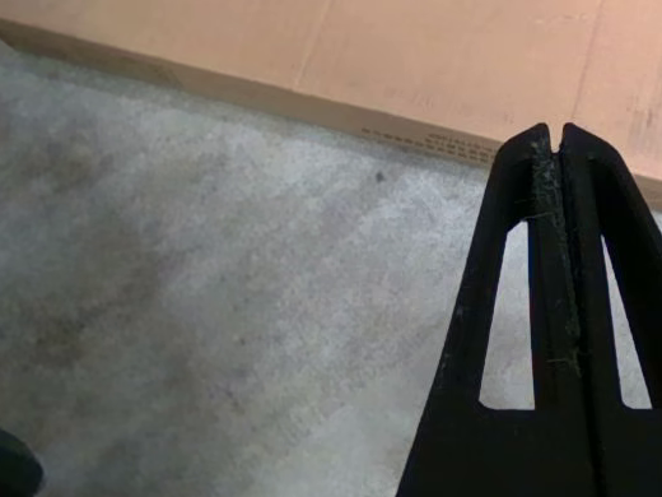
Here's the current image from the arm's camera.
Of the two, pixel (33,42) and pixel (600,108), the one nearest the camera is pixel (600,108).
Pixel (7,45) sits 0.931 metres from the camera.
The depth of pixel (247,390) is 0.766 metres.
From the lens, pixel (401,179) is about 0.800 metres away.
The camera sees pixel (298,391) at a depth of 0.757 metres.
